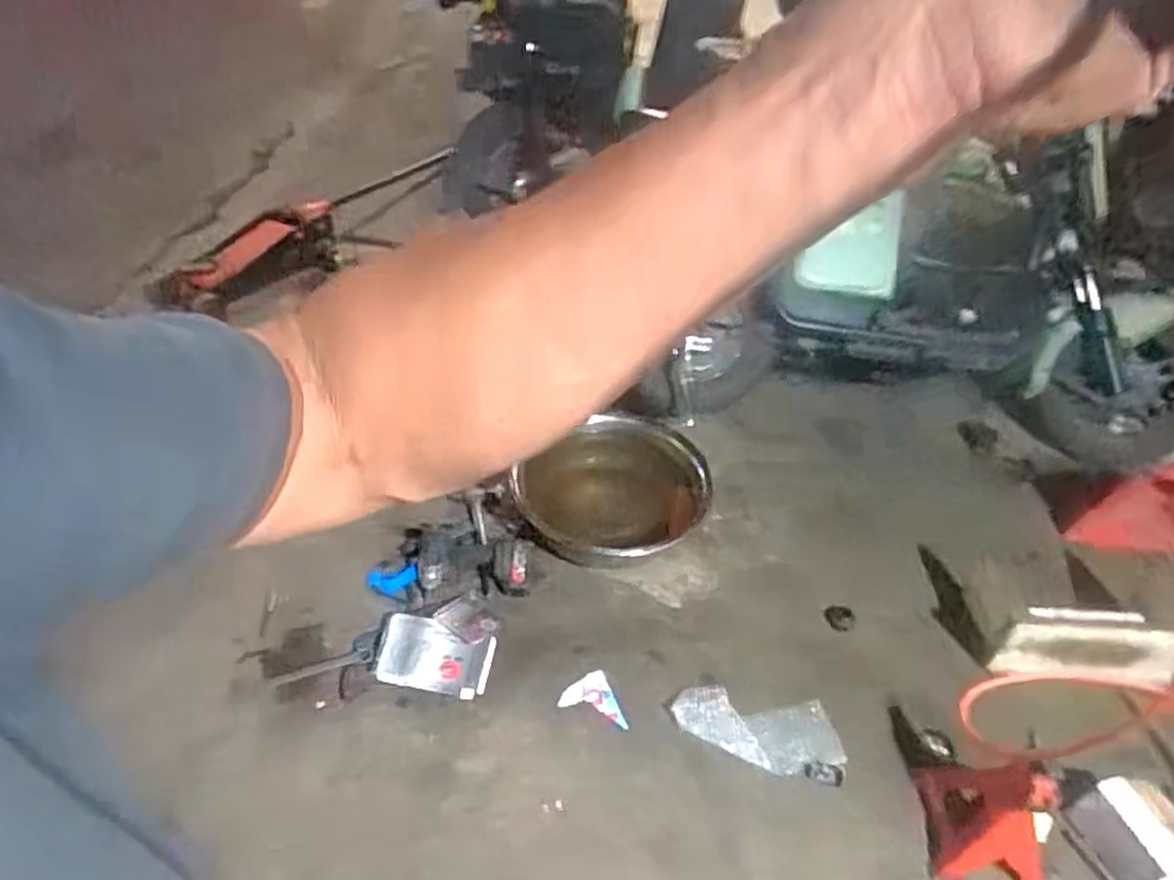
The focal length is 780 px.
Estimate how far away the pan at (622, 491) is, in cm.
179.1
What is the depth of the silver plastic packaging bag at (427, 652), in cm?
153.6
